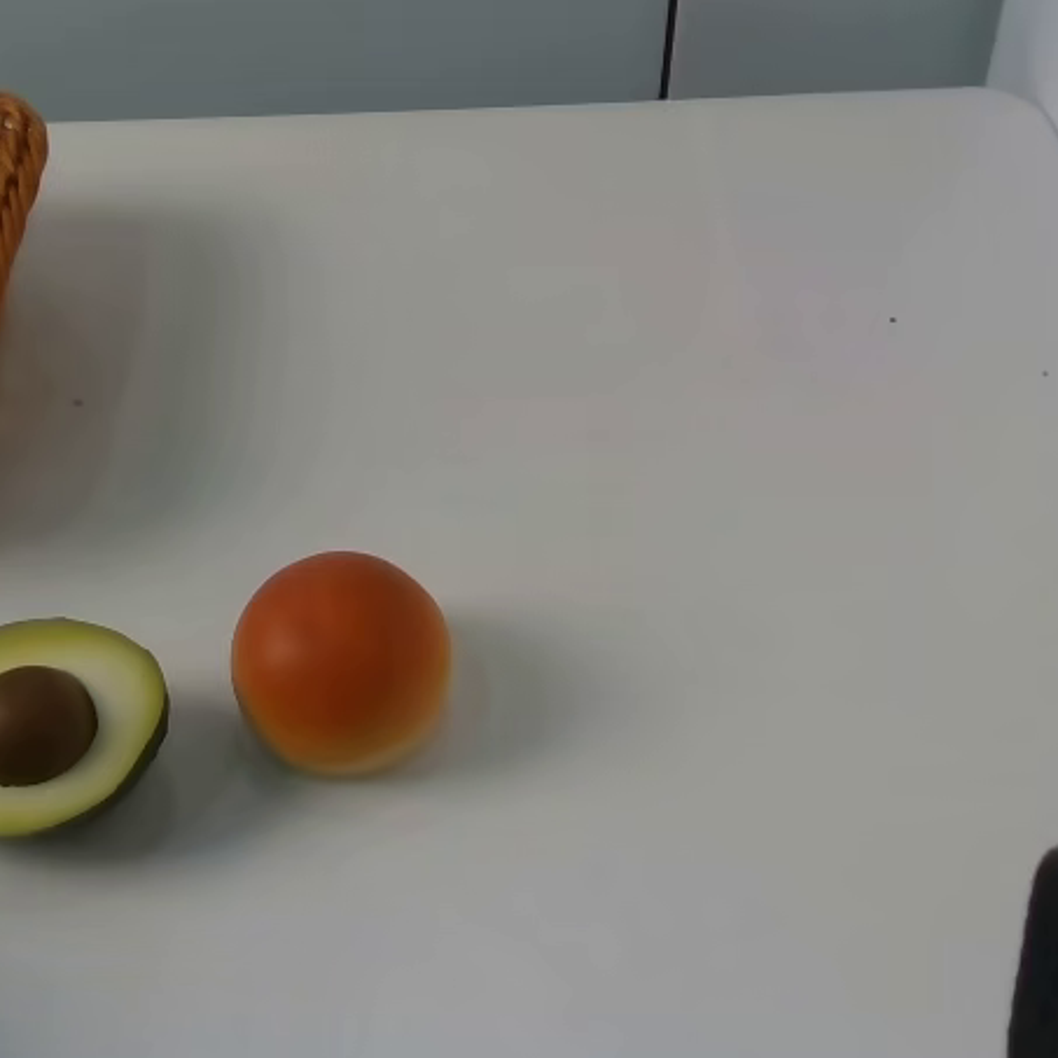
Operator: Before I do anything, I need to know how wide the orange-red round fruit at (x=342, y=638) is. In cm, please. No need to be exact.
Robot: approx. 6cm
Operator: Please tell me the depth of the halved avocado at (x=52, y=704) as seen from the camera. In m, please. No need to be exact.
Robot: approx. 0.39m
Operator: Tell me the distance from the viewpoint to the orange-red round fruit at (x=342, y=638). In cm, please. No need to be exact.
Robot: approx. 40cm
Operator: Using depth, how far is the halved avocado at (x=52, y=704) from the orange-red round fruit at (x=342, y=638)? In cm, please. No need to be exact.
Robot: approx. 8cm
